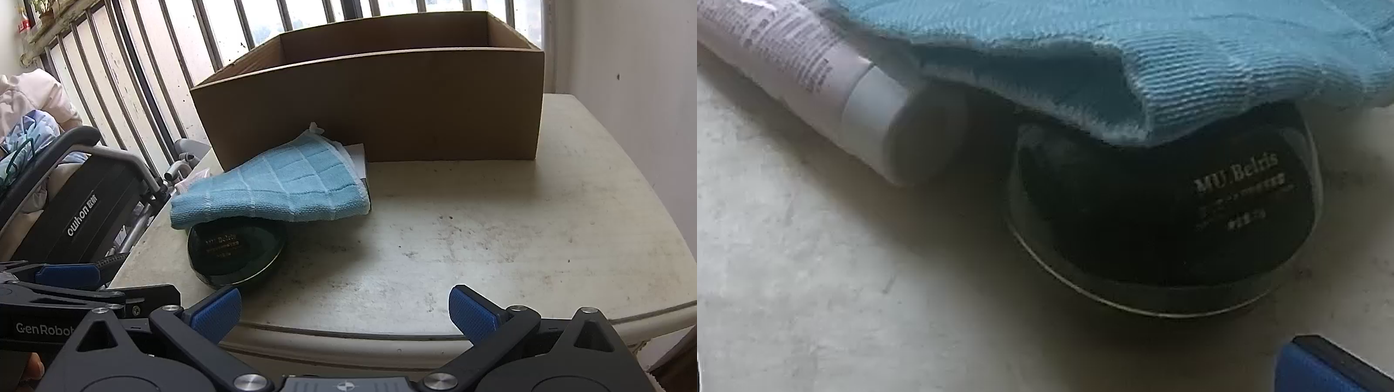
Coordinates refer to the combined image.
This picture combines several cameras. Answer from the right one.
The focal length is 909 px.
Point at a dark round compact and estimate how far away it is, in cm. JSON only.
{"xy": [1167, 216], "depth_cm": 19.3}
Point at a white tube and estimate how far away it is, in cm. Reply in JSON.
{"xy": [781, 47], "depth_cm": 26.1}
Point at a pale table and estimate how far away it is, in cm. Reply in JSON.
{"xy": [804, 276], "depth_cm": 23.7}
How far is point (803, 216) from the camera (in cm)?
25.1
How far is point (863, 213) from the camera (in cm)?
25.3
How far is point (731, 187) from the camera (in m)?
0.256
